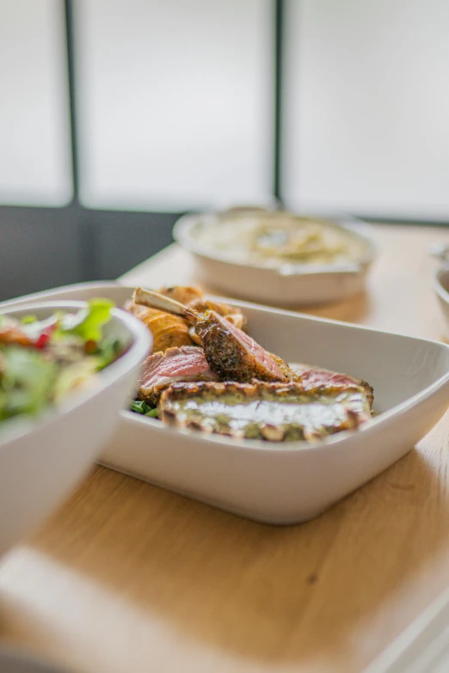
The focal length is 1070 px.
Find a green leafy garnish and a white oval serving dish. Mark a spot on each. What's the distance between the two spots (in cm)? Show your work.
Green leafy garnish: pixel (89, 320), depth ~ 58.1 cm
White oval serving dish: pixel (281, 276), depth ~ 99.9 cm
Difference in the image plane ~ 13.6 cm
Depth difference = 99.9 - 58.1 = 41.8 cm
Straight-line distance = sqrt(difference in the image plane**2 + depth difference**2) = sqrt(13.6**2 + 41.8**2) = 44.0 cm
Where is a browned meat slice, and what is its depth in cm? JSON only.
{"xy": [264, 409], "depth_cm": 65.1}
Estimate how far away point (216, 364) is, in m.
0.723
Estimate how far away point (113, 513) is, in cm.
66.6
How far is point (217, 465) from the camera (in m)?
0.628
